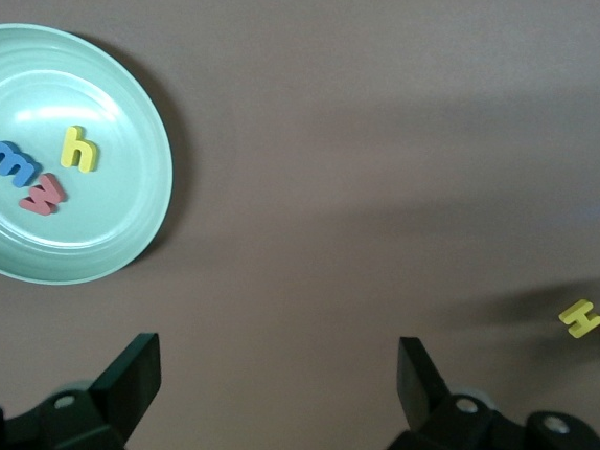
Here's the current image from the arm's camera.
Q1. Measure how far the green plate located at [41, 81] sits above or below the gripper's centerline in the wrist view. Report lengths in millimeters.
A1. 143 up

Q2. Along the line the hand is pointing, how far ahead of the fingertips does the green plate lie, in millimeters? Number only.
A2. 158

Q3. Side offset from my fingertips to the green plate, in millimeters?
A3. 194 to the left

